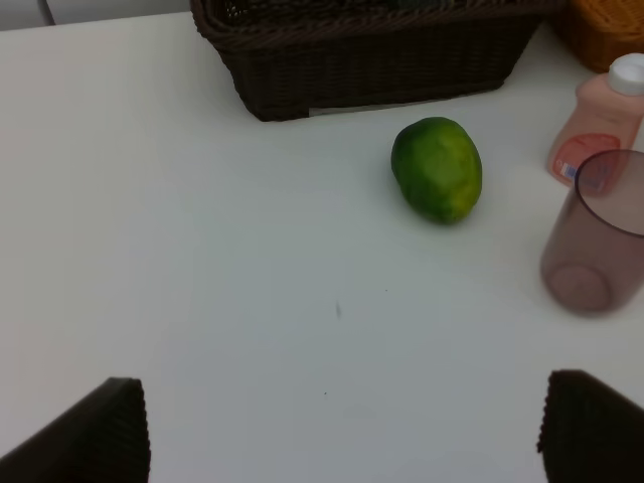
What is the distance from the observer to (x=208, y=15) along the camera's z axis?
1.473ft

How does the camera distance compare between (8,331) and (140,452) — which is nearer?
(140,452)

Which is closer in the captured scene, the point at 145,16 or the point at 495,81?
the point at 495,81

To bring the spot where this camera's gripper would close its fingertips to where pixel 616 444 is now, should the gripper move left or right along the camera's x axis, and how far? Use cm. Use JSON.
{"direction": "right", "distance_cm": 4.1}

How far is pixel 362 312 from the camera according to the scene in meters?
0.421

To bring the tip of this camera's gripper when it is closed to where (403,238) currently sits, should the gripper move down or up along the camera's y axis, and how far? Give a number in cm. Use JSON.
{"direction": "up", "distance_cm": 3.5}

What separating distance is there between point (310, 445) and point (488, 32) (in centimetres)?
34.3

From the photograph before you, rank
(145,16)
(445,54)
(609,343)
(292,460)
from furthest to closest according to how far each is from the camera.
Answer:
(145,16)
(445,54)
(609,343)
(292,460)

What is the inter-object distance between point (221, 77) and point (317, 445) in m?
0.353

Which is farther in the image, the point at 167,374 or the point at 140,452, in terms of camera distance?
the point at 167,374

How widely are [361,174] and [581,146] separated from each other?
167 mm

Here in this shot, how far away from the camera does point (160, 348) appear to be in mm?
400

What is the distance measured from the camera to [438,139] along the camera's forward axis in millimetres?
445

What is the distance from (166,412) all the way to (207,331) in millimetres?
59

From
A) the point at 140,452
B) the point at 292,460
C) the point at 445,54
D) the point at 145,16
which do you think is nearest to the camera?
the point at 140,452

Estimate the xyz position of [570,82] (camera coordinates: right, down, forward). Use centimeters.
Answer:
(22.8, -15.3, 57.7)

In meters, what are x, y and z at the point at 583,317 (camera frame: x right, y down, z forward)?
(0.177, 0.050, 0.425)

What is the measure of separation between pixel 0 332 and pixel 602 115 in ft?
1.416

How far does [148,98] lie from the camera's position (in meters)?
0.548

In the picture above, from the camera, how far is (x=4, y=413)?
1.217 ft

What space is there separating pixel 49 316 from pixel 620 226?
0.386 metres

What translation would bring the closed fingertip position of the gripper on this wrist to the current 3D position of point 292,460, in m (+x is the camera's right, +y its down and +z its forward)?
(-0.024, 0.096, 0.235)

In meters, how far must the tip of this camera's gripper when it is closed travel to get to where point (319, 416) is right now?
0.263

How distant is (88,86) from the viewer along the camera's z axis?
555 mm

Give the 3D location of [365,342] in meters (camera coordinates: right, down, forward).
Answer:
(0.026, 0.065, 0.407)

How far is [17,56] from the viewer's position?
0.577 m

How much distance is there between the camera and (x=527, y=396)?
388 mm
